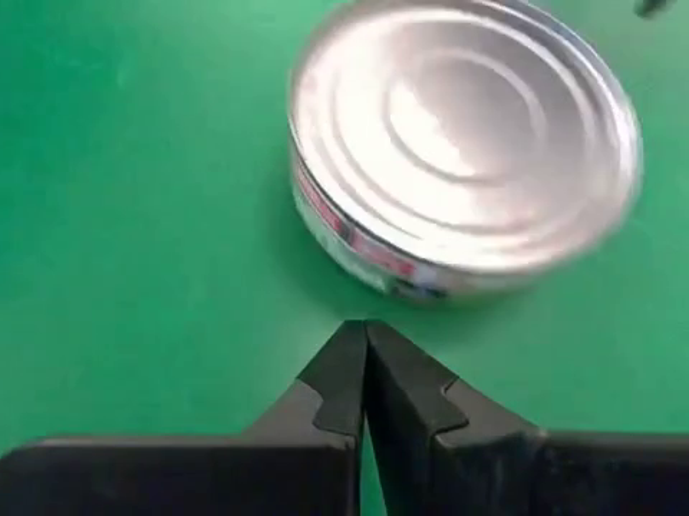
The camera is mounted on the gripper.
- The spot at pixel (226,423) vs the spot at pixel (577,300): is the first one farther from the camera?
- No.
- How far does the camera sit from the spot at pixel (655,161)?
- 15.5 centimetres.
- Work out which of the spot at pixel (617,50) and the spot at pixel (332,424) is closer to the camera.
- The spot at pixel (332,424).
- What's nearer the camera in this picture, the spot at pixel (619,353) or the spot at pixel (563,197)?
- The spot at pixel (563,197).
